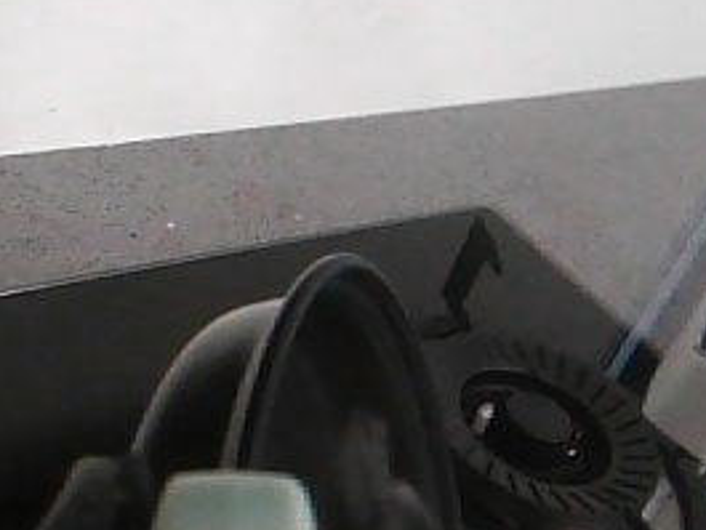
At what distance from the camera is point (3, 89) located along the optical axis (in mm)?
622

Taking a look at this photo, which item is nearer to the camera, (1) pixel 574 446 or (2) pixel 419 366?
(2) pixel 419 366

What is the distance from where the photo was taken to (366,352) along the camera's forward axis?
229mm

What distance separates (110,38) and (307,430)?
465 mm

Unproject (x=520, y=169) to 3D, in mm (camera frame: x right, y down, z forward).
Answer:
(106, -61, 840)

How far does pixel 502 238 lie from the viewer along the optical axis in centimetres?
76.0

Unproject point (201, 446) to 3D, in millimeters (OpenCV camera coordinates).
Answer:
(-20, 24, 172)

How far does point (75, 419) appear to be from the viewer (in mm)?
525

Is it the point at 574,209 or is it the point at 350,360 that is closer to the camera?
the point at 350,360

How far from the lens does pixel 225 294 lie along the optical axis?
62.7 centimetres

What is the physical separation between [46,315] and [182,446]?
16.16 inches

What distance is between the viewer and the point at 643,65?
973 millimetres

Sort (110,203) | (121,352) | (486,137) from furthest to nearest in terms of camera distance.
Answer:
(486,137) → (110,203) → (121,352)

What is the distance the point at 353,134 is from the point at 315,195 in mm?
84

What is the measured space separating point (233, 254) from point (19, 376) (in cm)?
15.3

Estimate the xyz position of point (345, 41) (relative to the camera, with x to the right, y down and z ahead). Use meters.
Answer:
(-0.005, -0.129, 0.754)

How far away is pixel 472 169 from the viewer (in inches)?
32.28

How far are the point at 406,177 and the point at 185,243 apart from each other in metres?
0.180

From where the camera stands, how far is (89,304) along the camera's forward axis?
58.6 cm

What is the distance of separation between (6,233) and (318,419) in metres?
0.424

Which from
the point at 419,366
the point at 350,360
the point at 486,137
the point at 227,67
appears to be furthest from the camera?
the point at 486,137

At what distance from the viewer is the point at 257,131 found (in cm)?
76.4

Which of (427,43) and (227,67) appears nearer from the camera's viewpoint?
(227,67)
